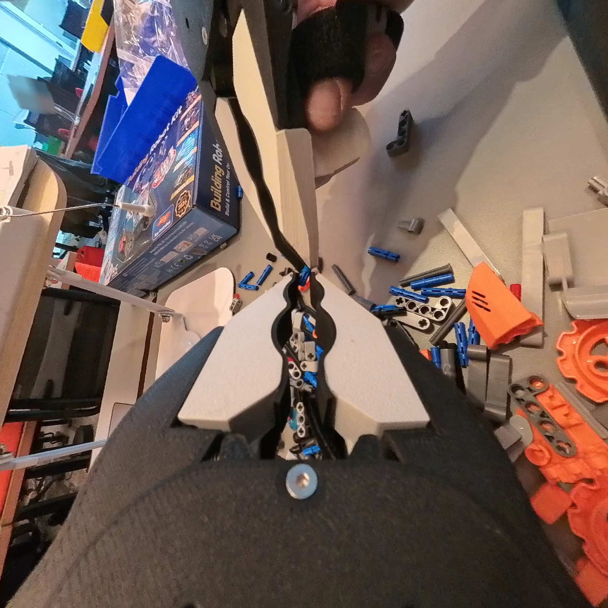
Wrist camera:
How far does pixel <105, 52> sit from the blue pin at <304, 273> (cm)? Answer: The blue pin at <304, 273> and pixel <105, 52> sit about 255.5 centimetres from each other.
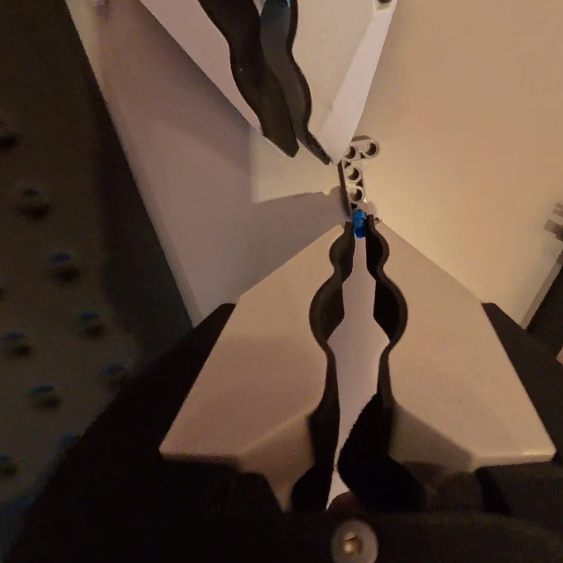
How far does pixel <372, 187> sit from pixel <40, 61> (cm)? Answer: Pixel <40, 61> and pixel <372, 187> sit about 11.4 centimetres from each other.
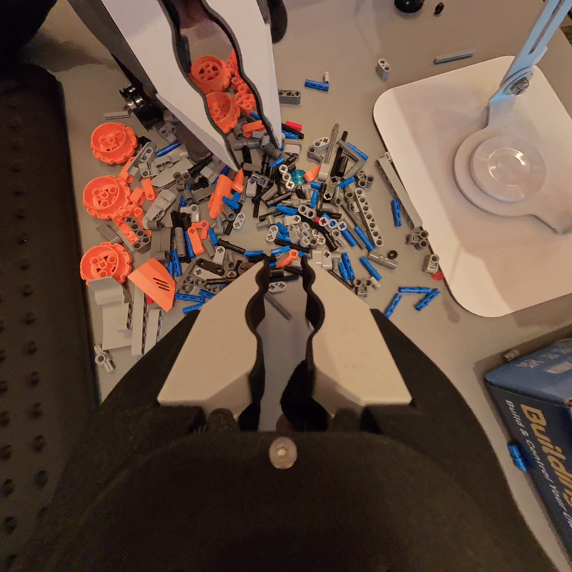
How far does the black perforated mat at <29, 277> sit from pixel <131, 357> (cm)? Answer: Pixel <131, 357> and the black perforated mat at <29, 277> sit about 9.8 centimetres from each other.
